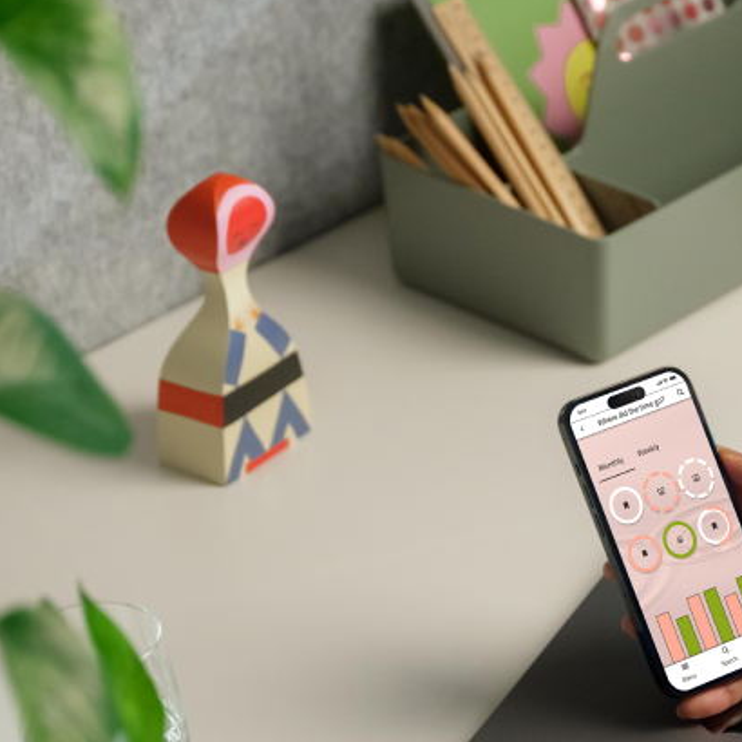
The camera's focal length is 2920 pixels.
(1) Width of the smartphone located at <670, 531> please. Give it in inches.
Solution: 2.5
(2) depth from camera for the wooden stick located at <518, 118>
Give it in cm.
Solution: 164.4
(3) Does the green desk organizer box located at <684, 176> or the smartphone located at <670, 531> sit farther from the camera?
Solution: green desk organizer box
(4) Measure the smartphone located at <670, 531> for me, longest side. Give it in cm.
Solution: 14.4
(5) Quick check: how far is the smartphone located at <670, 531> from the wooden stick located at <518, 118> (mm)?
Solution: 380
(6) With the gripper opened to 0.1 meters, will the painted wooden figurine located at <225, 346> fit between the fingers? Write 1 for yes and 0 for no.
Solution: 1
